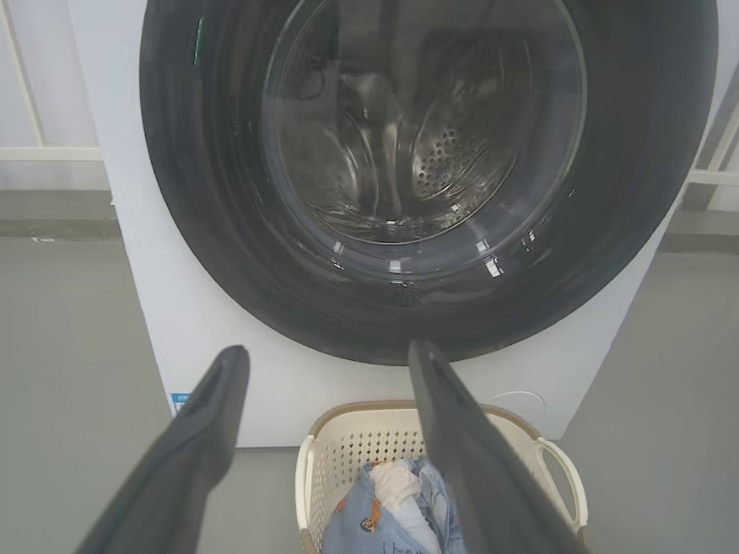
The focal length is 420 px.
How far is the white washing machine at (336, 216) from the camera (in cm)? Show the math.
Actual size ~ 53.7 cm
Edges: (119, 216), (666, 216)
Size in the image = 666 - 119 = 547 px
Distance = focal length * actual size / size in the image = 420 * 53.7 / 547 = 41.2 cm
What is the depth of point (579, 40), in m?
0.337
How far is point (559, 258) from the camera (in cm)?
42.7
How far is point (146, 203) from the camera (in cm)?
41.1
